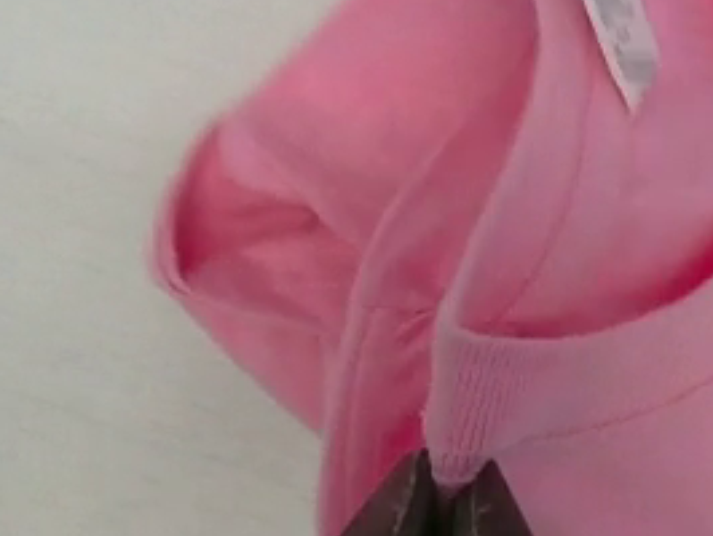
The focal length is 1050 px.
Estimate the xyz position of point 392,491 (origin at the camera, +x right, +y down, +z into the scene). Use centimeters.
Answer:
(0.4, 2.7, 12.4)

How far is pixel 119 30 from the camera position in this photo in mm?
327

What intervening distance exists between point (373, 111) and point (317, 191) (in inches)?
1.03

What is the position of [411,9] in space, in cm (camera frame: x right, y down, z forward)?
(1.6, -7.0, 29.2)

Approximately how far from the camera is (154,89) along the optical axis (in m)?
0.325

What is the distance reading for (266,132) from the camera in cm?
28.8

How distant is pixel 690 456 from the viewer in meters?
0.275

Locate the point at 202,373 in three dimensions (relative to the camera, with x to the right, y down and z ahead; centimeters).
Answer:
(-4.6, 3.2, 32.3)

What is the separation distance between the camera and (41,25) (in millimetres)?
330

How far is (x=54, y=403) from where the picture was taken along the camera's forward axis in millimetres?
330

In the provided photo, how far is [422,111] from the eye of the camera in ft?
0.920

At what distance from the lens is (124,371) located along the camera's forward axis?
32.7 cm

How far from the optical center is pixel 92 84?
0.328 metres

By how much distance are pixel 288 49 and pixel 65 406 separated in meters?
0.127

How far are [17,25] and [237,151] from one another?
0.287 feet

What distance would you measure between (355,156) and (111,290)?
0.094 m
